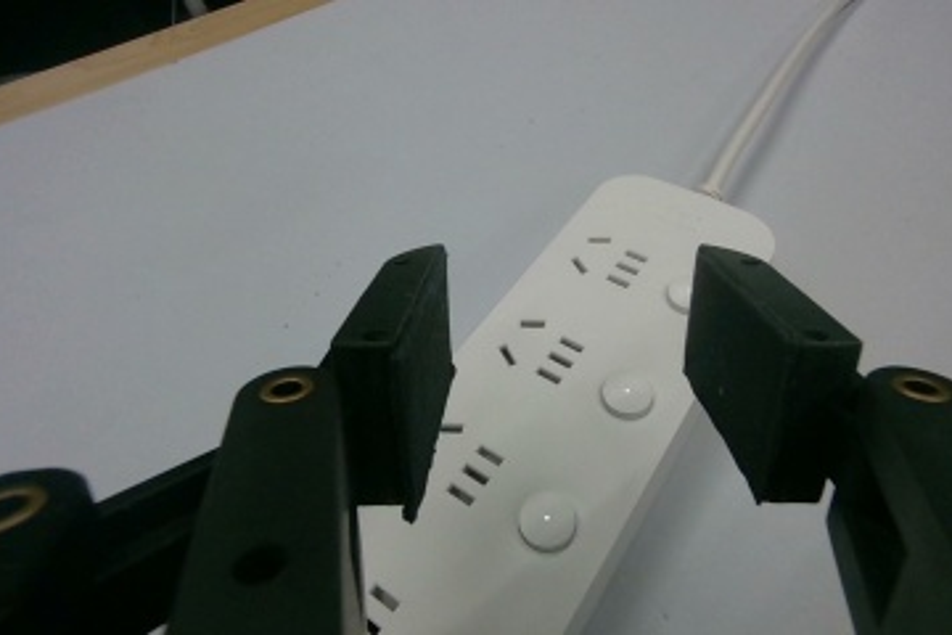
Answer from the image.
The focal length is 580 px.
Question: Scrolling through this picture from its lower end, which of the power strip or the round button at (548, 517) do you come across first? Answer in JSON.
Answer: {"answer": "the round button"}

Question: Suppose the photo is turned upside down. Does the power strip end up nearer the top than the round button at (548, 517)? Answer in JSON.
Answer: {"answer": "no"}

